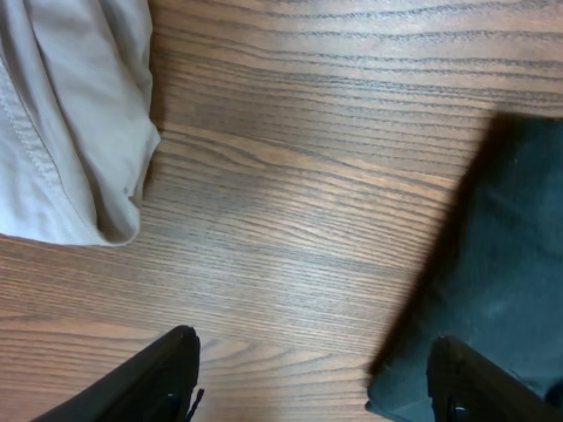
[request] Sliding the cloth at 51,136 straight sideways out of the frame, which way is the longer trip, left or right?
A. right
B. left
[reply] A.
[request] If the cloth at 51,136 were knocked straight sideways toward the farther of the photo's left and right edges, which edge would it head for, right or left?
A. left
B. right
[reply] B.
